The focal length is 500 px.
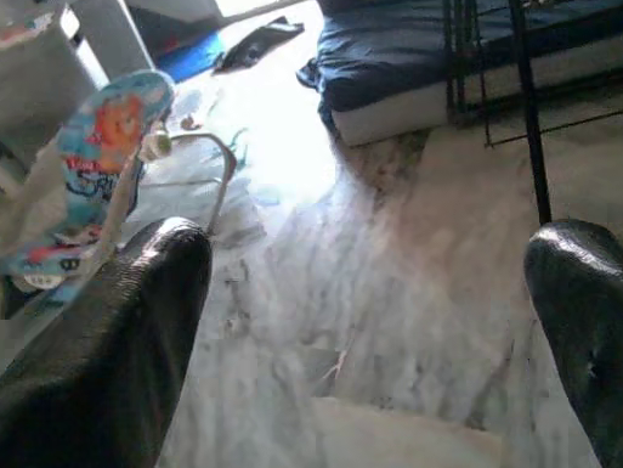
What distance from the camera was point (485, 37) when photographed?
1.12 meters

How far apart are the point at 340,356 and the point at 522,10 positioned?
62.8 cm

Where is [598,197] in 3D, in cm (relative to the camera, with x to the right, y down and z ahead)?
(57.0, -7.2, 94.4)

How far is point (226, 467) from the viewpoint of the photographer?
83.2 cm

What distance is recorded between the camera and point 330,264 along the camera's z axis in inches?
42.42

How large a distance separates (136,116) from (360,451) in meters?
1.03

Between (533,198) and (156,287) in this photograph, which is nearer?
(156,287)

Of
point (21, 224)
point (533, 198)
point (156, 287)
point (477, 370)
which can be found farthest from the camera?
point (21, 224)

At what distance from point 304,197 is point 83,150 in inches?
24.62

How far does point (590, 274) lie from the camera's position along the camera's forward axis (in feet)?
0.25

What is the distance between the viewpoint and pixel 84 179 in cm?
134.5

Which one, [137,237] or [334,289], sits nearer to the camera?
[137,237]

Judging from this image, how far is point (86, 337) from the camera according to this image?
0.06 meters

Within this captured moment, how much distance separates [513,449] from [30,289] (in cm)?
119.2

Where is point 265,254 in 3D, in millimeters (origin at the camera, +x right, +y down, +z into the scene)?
(-108, 48, 1173)

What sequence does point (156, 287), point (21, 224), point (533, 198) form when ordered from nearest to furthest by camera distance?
point (156, 287), point (533, 198), point (21, 224)

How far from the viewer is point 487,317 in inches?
33.81

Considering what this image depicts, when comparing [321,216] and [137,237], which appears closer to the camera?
[137,237]

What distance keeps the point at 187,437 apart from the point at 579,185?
903mm

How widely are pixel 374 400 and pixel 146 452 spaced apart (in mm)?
802

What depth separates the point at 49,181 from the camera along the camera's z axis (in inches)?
52.30

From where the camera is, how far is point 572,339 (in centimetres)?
8.3

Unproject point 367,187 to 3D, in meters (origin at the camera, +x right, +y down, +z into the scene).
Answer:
(0.139, -0.116, 1.221)
